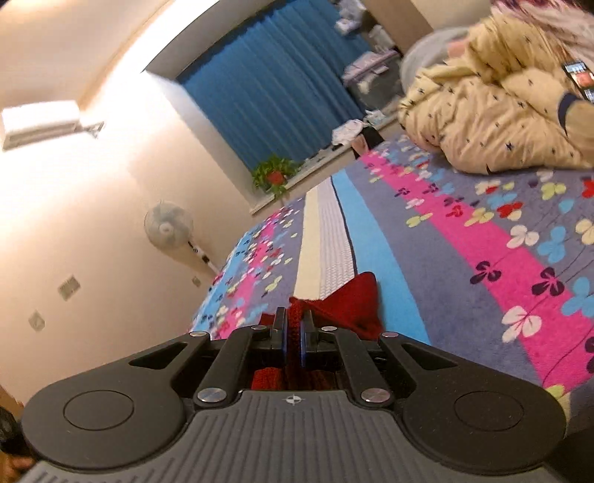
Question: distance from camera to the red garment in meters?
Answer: 0.53

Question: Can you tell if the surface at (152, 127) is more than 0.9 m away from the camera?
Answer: Yep

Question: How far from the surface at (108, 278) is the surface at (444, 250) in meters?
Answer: 2.04

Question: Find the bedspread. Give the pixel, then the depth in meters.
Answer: (482, 237), 0.47 m

